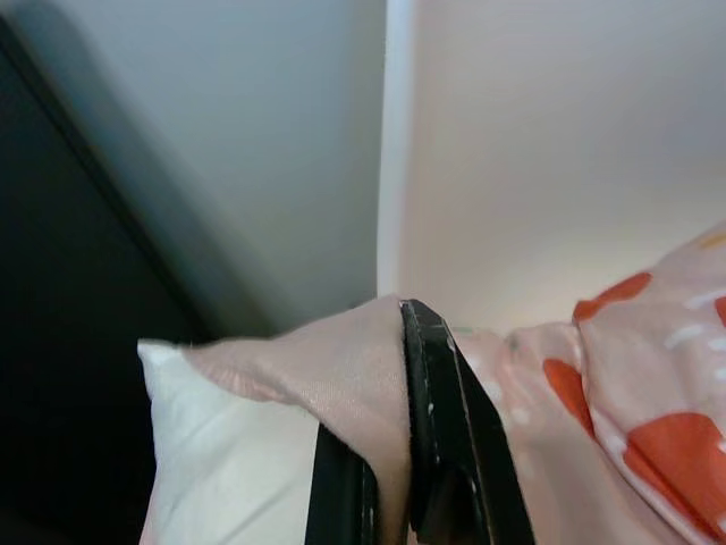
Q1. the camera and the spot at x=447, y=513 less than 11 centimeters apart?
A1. Yep

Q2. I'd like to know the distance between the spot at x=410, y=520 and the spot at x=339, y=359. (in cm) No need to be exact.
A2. 3 centimeters

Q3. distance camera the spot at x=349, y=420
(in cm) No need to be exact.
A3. 7 centimeters

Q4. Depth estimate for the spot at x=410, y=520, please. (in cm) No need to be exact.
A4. 7 centimeters

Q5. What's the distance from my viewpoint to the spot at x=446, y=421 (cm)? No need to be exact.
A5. 7 centimeters

